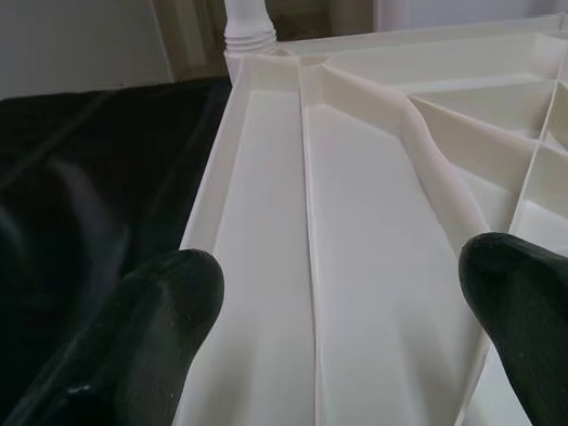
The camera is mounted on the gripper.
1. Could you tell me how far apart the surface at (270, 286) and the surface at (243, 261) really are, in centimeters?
~2.0 centimeters
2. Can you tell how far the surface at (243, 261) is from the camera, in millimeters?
~190 millimeters
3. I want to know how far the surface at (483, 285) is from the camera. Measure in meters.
~0.092 meters
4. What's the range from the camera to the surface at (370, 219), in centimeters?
~20.6 centimeters
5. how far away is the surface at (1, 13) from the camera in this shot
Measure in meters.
~0.834 meters
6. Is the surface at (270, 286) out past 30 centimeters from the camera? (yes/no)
no
